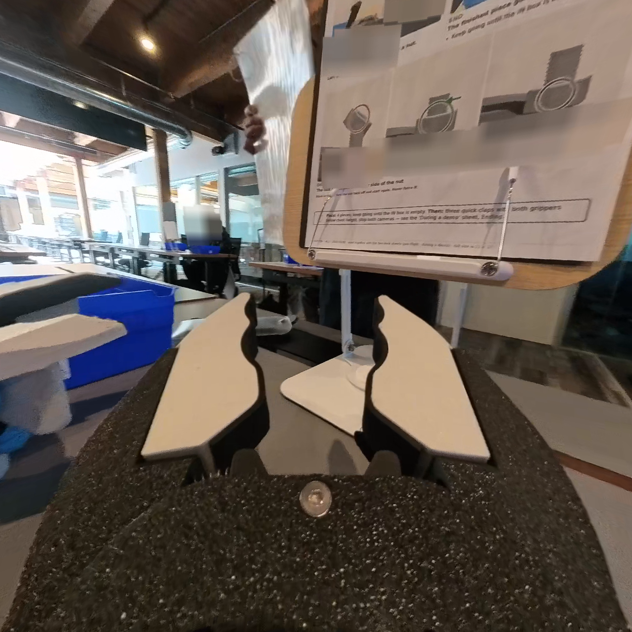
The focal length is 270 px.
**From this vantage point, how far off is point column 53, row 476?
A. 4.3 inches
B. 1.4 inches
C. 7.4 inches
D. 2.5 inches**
C. 7.4 inches

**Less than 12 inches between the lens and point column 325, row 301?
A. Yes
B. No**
B. No

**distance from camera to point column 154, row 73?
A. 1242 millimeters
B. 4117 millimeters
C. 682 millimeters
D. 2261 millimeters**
B. 4117 millimeters

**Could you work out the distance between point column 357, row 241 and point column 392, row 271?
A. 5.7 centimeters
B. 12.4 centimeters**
A. 5.7 centimeters

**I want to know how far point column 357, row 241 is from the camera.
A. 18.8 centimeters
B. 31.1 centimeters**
B. 31.1 centimeters

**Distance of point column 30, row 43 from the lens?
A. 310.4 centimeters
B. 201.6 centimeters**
A. 310.4 centimeters

